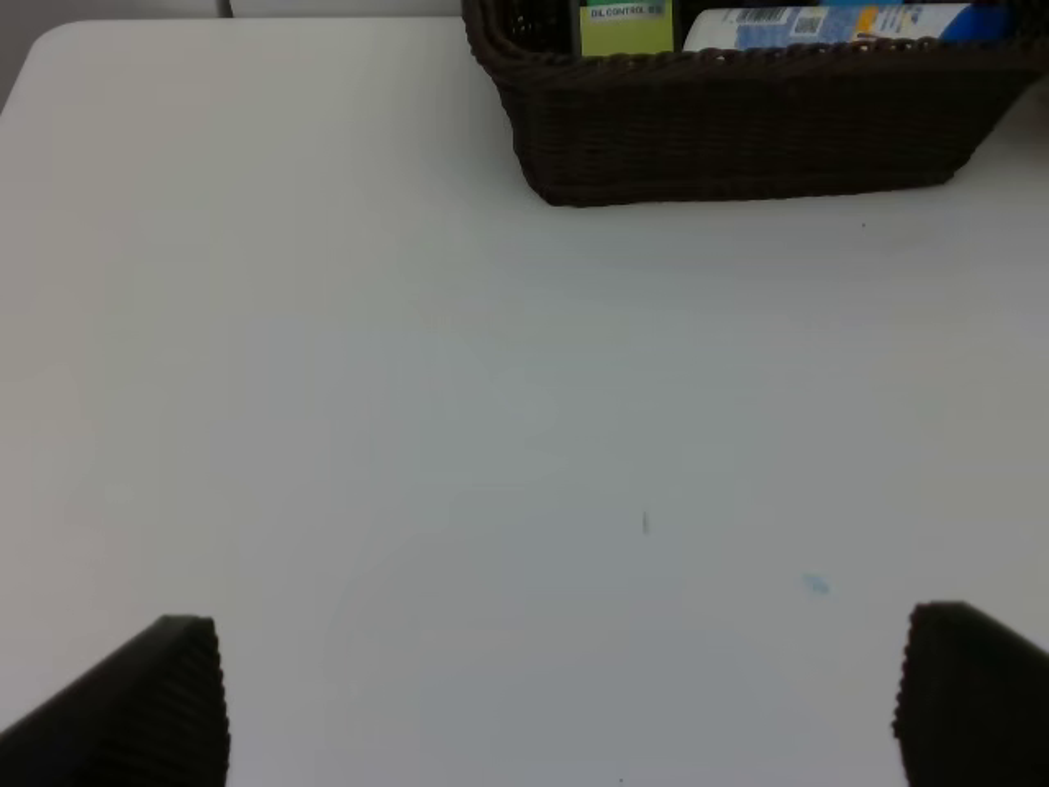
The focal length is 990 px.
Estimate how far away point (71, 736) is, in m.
0.092
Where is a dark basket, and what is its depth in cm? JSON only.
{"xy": [738, 138], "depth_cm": 53.5}
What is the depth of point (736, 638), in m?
0.421
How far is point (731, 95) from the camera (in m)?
0.506
